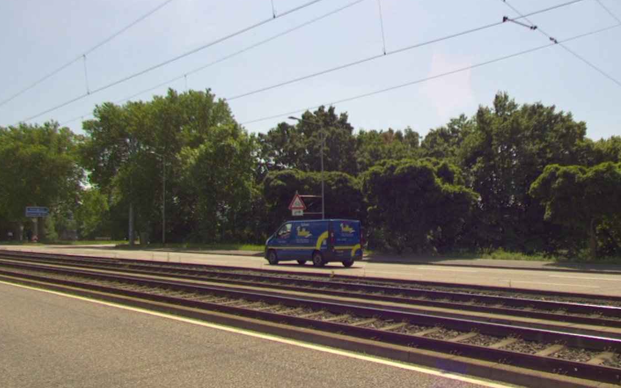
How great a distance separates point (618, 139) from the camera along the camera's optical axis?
4103 centimetres

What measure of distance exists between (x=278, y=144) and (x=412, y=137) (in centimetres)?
1402

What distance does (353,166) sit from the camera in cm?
4802

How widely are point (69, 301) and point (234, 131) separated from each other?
4096cm

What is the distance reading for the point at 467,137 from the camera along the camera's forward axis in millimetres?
49190

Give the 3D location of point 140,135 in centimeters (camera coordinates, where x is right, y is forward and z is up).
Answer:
(-1734, 6023, 588)

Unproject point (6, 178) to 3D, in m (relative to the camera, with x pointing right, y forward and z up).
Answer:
(-39.18, 77.84, 1.86)

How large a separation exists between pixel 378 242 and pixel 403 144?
3777cm

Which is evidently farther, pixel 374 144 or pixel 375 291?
pixel 374 144

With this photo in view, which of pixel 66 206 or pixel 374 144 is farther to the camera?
pixel 66 206

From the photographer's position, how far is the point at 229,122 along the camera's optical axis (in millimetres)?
61966

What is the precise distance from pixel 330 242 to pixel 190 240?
38.8m

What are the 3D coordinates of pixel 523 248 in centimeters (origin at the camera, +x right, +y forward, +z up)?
(1807, 4455, -443)

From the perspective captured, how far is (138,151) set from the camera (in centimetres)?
6899

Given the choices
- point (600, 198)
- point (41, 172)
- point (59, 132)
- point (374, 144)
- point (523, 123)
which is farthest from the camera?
point (59, 132)

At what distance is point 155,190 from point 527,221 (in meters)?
37.4

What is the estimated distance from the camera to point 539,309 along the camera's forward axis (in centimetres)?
1013

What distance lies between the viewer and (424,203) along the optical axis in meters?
29.9

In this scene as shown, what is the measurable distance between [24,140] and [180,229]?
29.7 m

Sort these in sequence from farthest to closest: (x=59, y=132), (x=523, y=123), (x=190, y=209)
(x=59, y=132) → (x=190, y=209) → (x=523, y=123)

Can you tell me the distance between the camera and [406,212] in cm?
3133

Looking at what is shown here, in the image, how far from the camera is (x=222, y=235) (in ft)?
188
